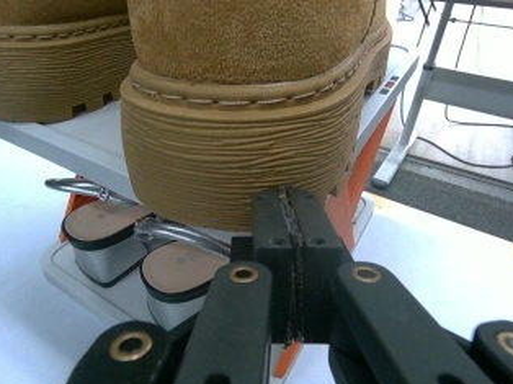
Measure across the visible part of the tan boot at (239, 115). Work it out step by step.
True size ≈ 8.5 cm
Edge pixels: (123, 115), (358, 115)
Size in the image = 358 − 123 = 235 px
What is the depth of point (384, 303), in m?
0.061
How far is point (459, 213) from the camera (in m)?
1.375
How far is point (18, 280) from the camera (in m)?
0.315
